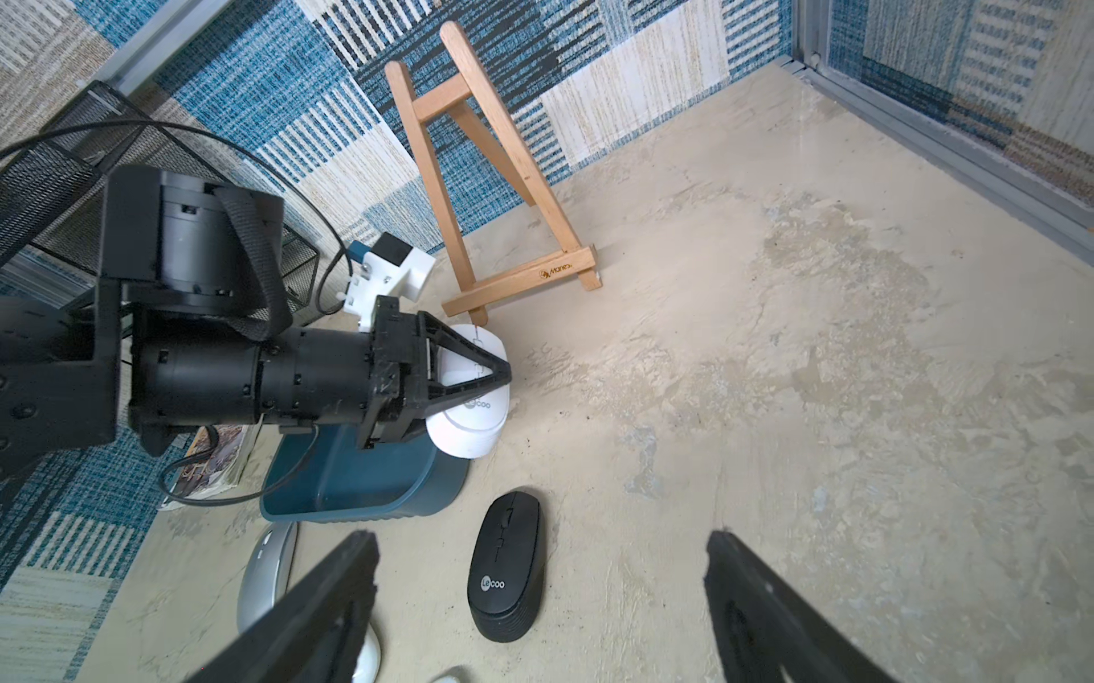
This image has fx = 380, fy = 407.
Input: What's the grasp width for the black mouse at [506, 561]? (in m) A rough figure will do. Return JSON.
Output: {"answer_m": 0.06}
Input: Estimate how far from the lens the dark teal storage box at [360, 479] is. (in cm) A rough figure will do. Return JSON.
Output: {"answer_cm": 45}
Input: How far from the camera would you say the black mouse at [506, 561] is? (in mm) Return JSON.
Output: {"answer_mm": 297}
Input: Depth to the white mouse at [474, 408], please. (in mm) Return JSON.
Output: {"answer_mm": 292}
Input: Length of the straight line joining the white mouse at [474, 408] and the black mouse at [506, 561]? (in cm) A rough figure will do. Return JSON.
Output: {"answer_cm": 11}
